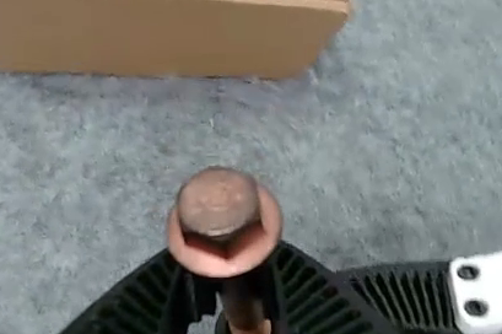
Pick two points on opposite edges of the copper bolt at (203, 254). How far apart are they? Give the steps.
True size: about 1.9 cm
Opposite edges: (169, 251), (264, 261)
Size in the image = sqrt((264 - 169)^2 + (261 - 251)^2) = 96 px
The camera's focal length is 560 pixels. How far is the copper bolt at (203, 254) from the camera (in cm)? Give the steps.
Depth = focal length * true size / size in the image = 560 * 1.9 / 96 = 11.1 cm
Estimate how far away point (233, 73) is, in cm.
32.3
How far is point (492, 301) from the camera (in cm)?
13.8
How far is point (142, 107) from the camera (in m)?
0.304
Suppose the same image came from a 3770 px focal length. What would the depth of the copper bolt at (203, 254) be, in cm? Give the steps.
Depth = focal length * true size / size in the image = 3770 * 1.9 / 96 = 74.6 cm
